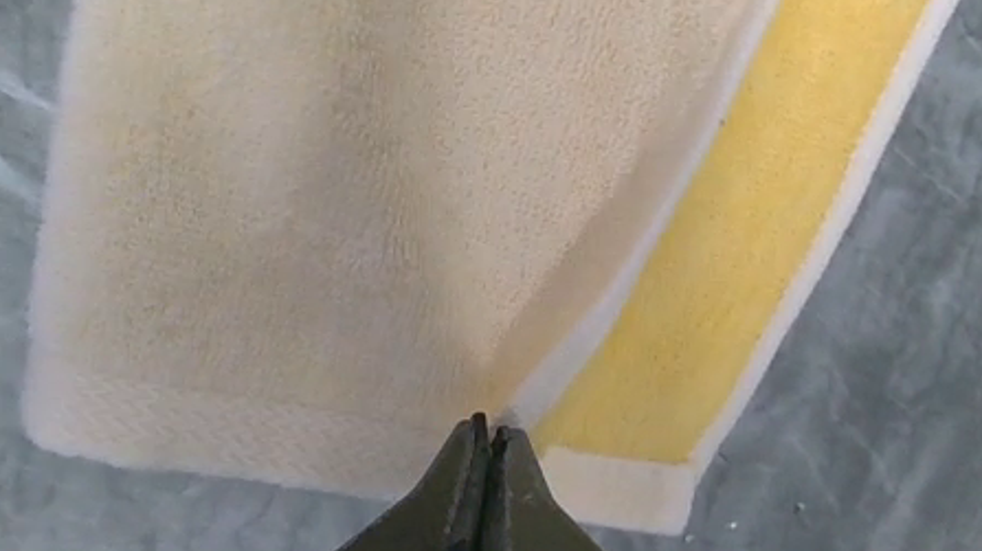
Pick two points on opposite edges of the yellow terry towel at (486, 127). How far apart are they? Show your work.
True size ≈ 14.4 cm
Edge pixels: (65, 76), (867, 175)
Size in pixels = √((867 − 65)² + (175 − 76)²) = 808 px
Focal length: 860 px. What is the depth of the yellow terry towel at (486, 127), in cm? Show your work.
Depth = focal length × true size ÷ size in pixels = 860 × 14.4 ÷ 808 = 15.3 cm
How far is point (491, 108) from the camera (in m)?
0.15
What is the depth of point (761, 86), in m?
0.16
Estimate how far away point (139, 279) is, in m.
0.15
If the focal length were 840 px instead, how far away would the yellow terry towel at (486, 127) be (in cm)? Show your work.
Depth = focal length × true size ÷ size in pixels = 840 × 14.4 ÷ 808 = 15.0 cm
